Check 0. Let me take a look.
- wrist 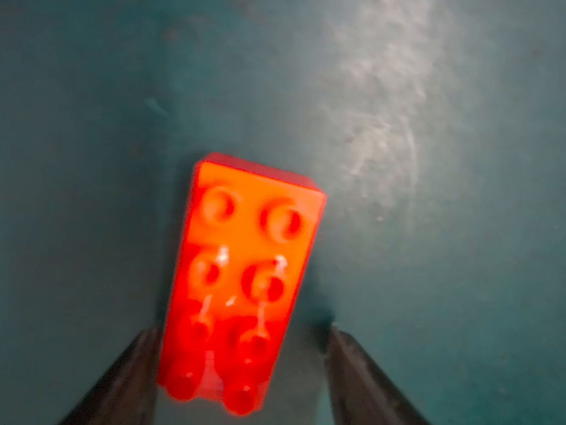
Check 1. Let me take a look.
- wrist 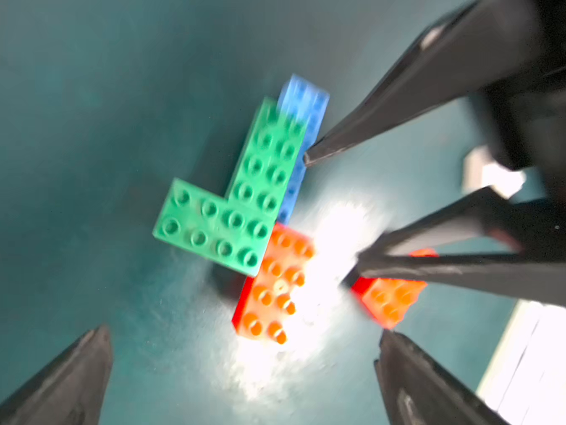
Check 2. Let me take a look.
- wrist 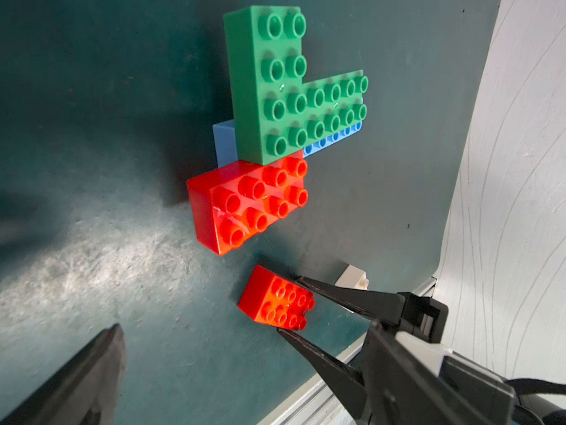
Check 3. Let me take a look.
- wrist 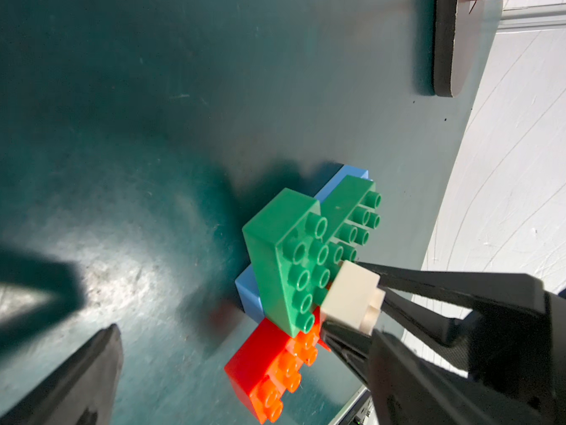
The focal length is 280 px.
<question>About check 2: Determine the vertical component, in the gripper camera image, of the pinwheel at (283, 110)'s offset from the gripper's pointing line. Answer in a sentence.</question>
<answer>Seen from the wrist camera, the pinwheel at (283, 110) sits off the gripper axis vertically, at 60 millimetres up.</answer>
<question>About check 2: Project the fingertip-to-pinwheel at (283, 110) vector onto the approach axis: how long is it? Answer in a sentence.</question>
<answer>In the gripper's forward direction, the gap from the tips to the pinwheel at (283, 110) measures 68 millimetres.</answer>
